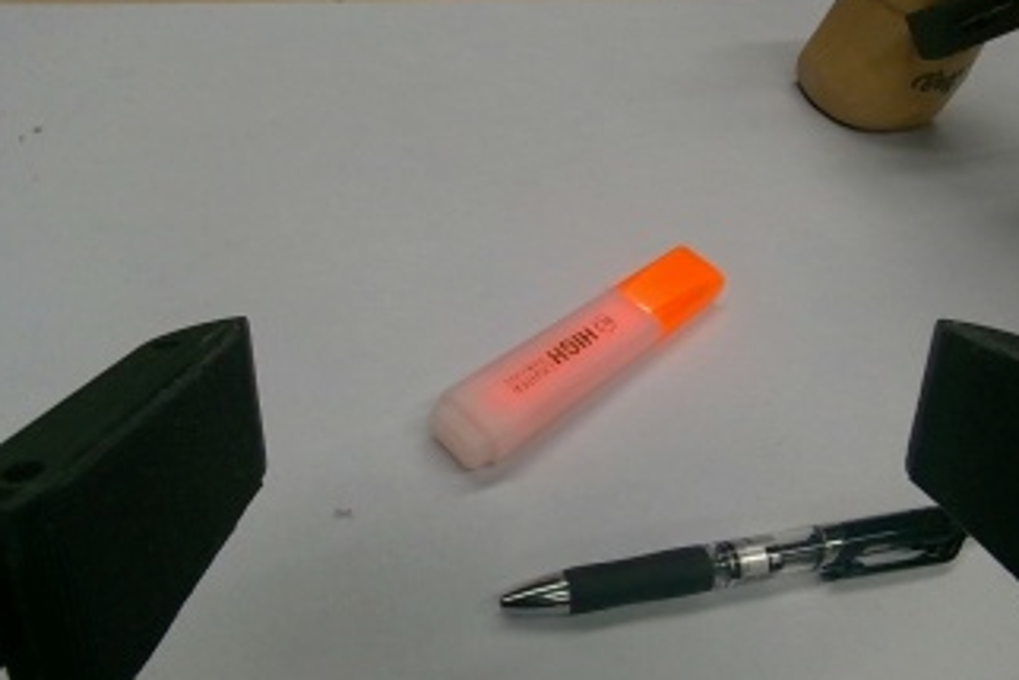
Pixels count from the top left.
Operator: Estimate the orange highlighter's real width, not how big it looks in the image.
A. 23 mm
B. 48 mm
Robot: A
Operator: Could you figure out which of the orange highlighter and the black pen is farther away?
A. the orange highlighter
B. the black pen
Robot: A
